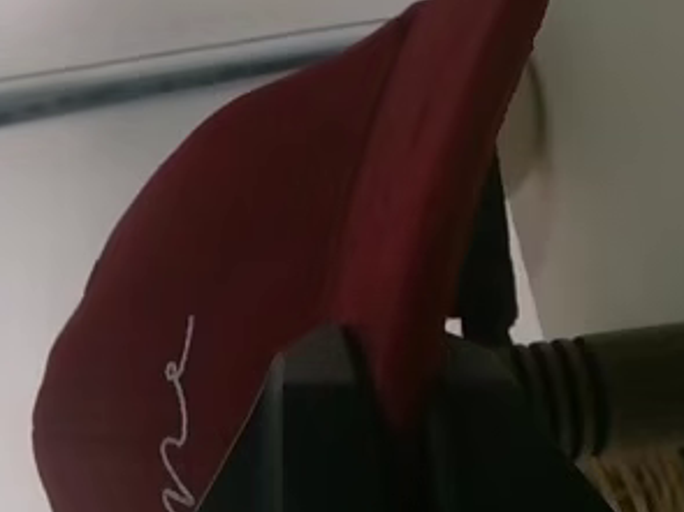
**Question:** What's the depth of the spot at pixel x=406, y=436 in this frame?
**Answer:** Estimated at 8 centimeters.

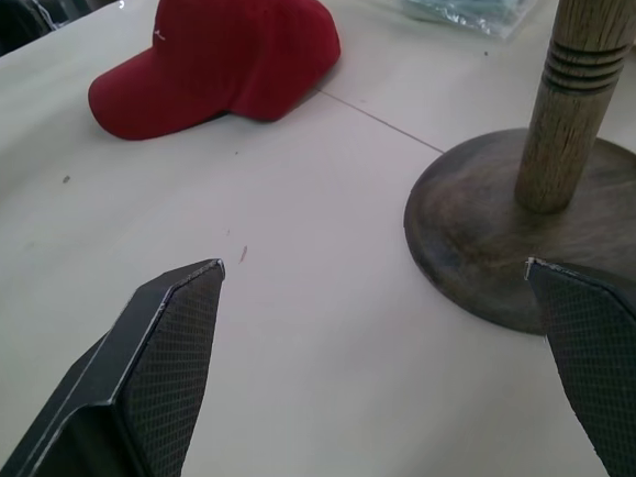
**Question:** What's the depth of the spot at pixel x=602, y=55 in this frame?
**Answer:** Estimated at 18 centimeters.

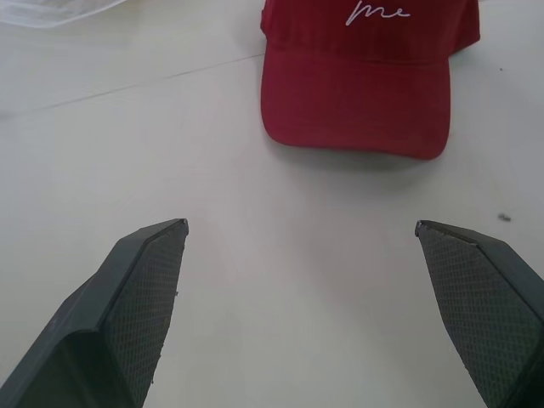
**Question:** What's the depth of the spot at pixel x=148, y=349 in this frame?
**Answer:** Estimated at 7 centimeters.

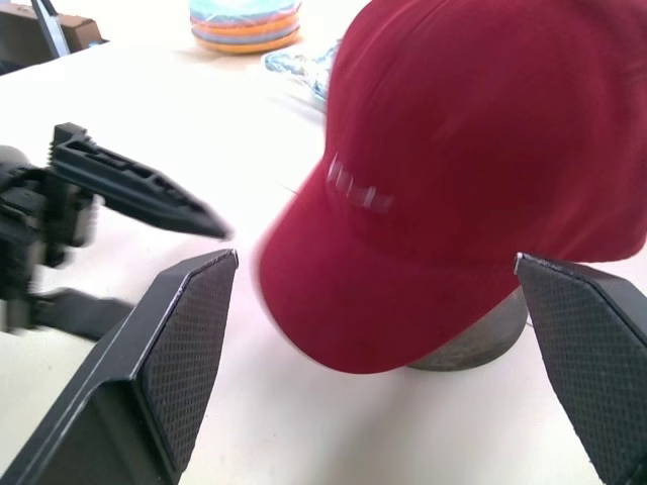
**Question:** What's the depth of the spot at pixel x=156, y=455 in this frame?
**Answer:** Estimated at 6 centimeters.

